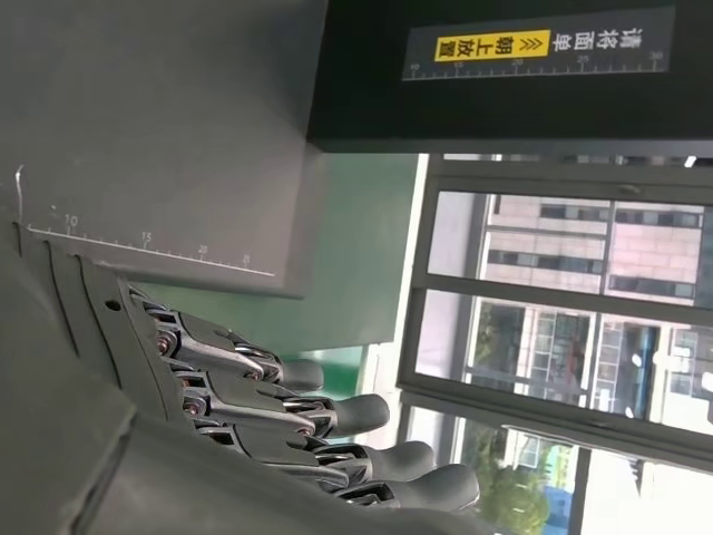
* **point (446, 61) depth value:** 0.402m
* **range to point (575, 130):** 0.348m
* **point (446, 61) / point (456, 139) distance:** 0.070m
